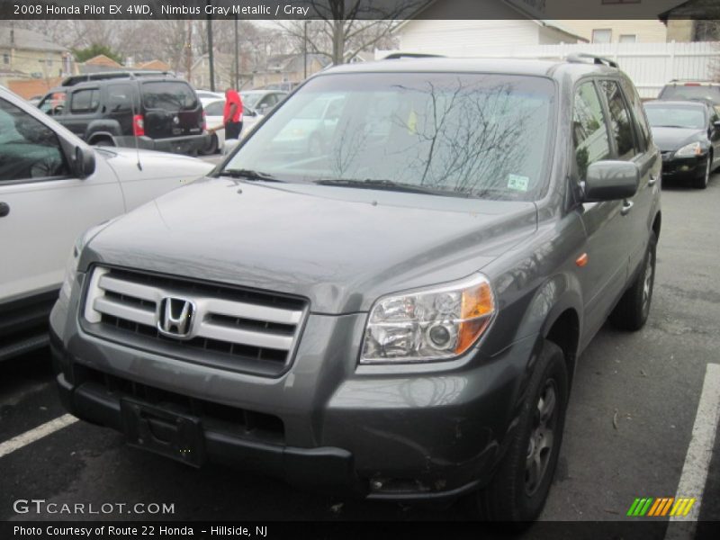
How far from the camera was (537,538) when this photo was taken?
115 inches

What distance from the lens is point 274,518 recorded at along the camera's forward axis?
301cm

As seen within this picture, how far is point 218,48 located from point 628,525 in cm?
6827

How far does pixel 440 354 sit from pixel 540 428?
2.73 feet

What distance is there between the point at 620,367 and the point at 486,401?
8.91 ft

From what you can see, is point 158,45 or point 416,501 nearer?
point 416,501

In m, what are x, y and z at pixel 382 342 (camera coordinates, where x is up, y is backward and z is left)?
(-0.24, -2.39, -0.08)

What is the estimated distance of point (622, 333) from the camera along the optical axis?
5.38 m

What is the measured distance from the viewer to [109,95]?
45.7 ft

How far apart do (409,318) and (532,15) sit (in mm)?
38317

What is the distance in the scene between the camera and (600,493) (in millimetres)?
3238

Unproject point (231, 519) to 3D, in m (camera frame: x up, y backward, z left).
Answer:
(-1.04, -3.00, 0.53)

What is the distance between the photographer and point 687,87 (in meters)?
18.5

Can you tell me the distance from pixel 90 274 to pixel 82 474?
1.04 meters

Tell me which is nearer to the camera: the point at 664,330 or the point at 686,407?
the point at 686,407

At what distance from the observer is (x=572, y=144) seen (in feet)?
11.3

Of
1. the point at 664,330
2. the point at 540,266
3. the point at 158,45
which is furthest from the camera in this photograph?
the point at 158,45

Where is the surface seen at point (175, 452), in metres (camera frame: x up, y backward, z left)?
(-0.65, -2.55, 0.66)

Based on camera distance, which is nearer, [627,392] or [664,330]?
[627,392]

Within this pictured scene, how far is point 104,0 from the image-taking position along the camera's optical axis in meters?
23.7

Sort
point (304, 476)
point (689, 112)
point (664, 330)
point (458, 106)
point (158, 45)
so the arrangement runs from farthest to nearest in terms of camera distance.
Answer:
point (158, 45) → point (689, 112) → point (664, 330) → point (458, 106) → point (304, 476)

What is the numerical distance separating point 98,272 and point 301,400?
3.55 ft

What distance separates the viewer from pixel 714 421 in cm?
398
